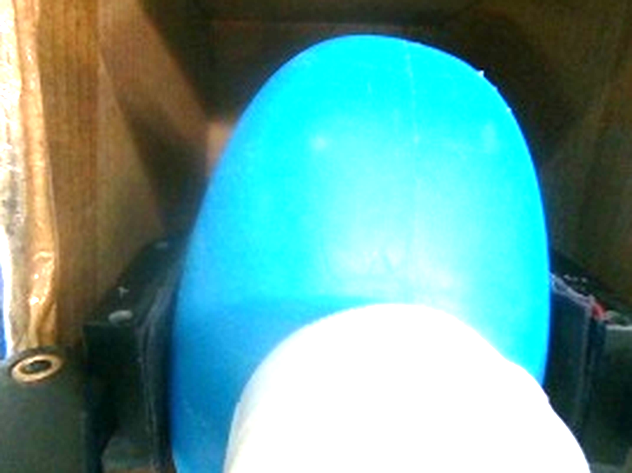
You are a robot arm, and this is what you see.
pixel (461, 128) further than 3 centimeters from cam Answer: Yes
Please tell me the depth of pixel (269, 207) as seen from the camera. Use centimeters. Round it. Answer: About 7 centimeters.
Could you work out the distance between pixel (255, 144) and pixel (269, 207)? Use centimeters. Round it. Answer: roughly 1 centimeter
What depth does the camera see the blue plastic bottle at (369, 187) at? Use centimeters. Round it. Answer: About 7 centimeters.
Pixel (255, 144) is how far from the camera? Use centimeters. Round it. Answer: Maybe 7 centimeters.
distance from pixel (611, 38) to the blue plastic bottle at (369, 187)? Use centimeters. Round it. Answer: Roughly 7 centimeters in a straight line.
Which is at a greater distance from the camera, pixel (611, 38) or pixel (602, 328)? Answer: Pixel (611, 38), it's more distant.
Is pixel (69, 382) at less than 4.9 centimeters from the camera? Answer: No
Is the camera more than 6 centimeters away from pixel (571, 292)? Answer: Yes
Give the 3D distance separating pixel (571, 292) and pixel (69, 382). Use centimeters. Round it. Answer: The distance is about 7 centimeters.
